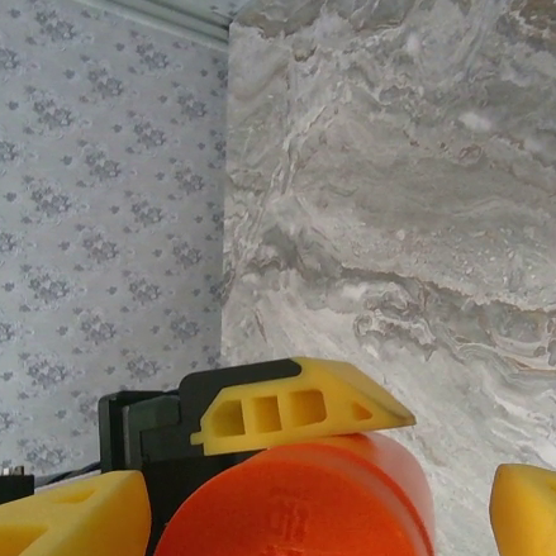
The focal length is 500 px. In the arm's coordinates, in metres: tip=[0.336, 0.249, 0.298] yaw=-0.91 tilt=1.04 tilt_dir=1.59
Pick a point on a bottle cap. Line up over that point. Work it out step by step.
Bottle cap: at (294, 532)
Going straight down, the gripper lands at: (320, 491)
Offset right in the image: about 0.009 m (measured parallel to the ground, though from here the point appears left of the landing spot)
Offset up in the image: about -0.003 m
Image right, in the arm's axes = (cos(yaw), sin(yaw)) = (cos(-0.91), sin(-0.91)) = (0.614, -0.790)
Image up, in the arm's axes = (-sin(yaw), cos(yaw)) = (0.790, 0.614)
Move = offset right * image right + offset up * image up = 0.009 * (0.614, -0.790) + (-0.003) * (0.790, 0.614) = (0.003, -0.009) m
Target = tip + move = (0.336, 0.249) + (0.003, -0.009) = (0.339, 0.240) m
Distance to move = sqrt(0.003^2 + (-0.009)^2) = 0.009 m
Already lined up (within 0.02 m)? 0.009 < 0.02, so yes
